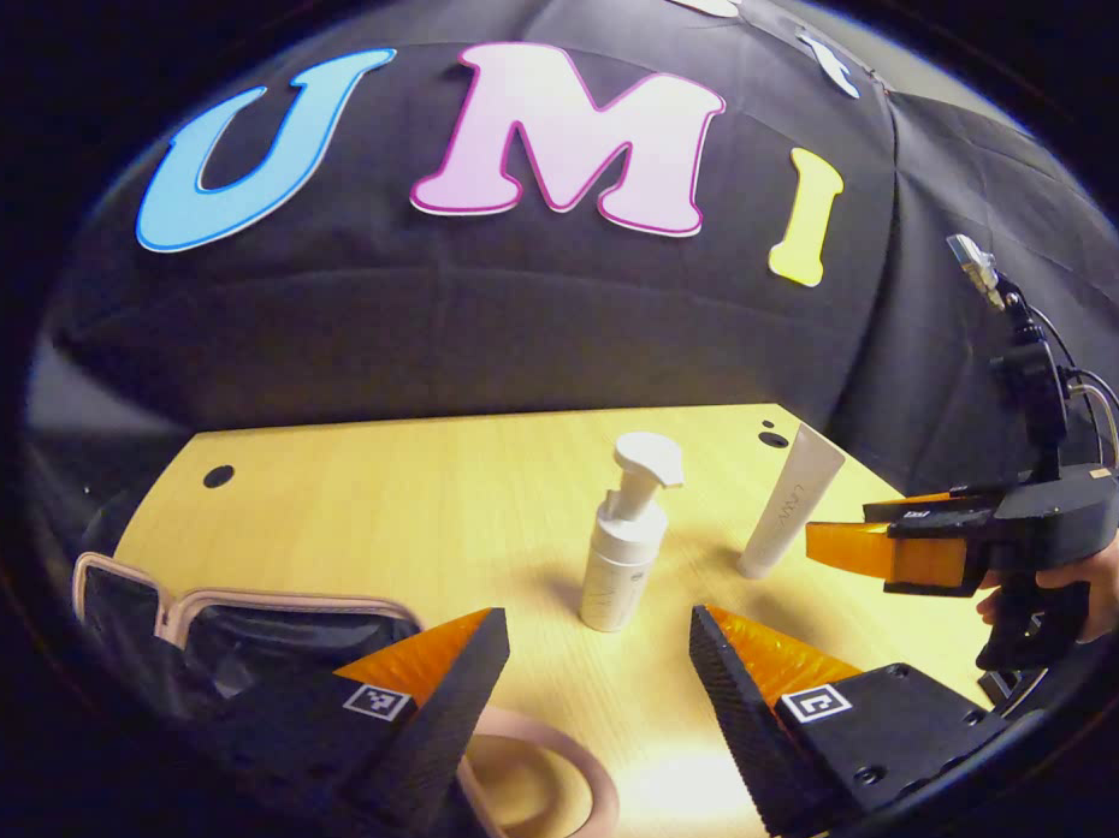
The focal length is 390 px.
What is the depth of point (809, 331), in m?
0.655
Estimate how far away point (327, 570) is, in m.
0.265
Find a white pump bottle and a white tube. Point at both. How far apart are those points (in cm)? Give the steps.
White pump bottle: at (631, 515), depth ≈ 22.2 cm
White tube: at (812, 464), depth ≈ 27.7 cm
Difference in the image plane ≈ 15.0 cm
Depth difference = 27.7 - 22.2 = 5.5 cm
Total distance = √(difference in the image plane² + depth difference²) = √(15.0² + 5.5²) = 16.0 cm
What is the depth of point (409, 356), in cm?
43.1
